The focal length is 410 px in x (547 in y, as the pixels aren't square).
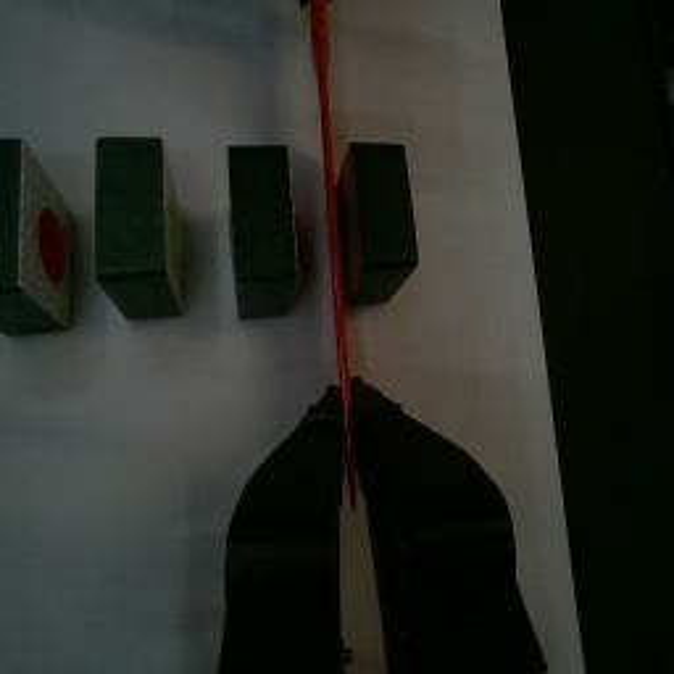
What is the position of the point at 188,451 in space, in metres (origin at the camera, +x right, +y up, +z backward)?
(-0.050, -0.027, -0.137)

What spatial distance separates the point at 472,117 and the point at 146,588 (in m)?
0.19

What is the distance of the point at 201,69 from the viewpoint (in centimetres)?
16.0

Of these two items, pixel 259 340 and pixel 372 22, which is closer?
pixel 259 340

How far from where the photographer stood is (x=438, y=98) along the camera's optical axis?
0.580 feet

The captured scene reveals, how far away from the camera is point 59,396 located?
133mm

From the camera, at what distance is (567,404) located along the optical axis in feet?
0.54

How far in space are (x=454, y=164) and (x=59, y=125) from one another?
154 millimetres

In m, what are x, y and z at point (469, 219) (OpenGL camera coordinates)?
(0.056, 0.039, -0.170)

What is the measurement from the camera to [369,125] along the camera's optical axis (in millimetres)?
169

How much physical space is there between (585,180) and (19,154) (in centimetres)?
21.4

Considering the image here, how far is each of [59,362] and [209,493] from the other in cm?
6.0

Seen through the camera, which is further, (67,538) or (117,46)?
(117,46)

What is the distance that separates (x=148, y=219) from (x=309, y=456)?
64 millimetres

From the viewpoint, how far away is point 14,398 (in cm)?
13.1

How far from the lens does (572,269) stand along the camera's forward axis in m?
0.17

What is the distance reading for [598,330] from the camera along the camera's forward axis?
0.17 meters

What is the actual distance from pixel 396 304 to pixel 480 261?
40mm

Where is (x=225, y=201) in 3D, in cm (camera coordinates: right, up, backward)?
(-4.2, 4.0, -15.3)

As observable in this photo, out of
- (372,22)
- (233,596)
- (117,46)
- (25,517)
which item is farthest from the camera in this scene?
(372,22)

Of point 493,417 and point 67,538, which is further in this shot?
point 493,417

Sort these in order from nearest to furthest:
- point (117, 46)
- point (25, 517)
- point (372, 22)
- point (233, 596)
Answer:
point (233, 596) < point (25, 517) < point (117, 46) < point (372, 22)

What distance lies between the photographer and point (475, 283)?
0.544ft
